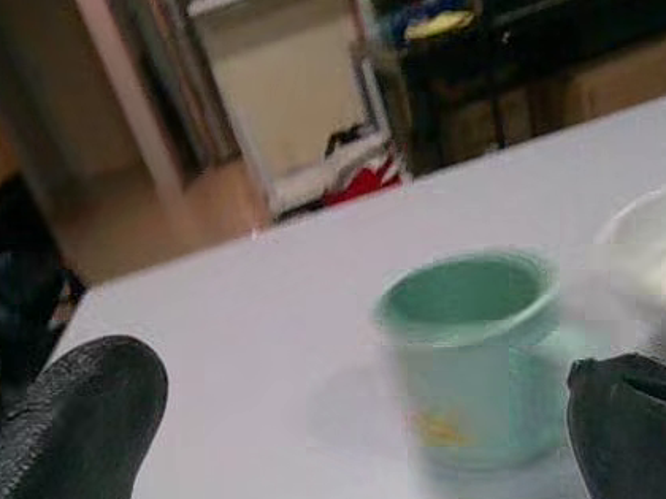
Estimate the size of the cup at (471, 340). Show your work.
Actual span ≈ 10.8 cm
Edges: (459, 256), (490, 469)
Span in pixels = sqrt((490 - 459)^2 + (469 - 256)^2) = 215 px
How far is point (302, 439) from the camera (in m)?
0.390
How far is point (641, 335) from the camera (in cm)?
37.6
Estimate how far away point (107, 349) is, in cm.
9.1
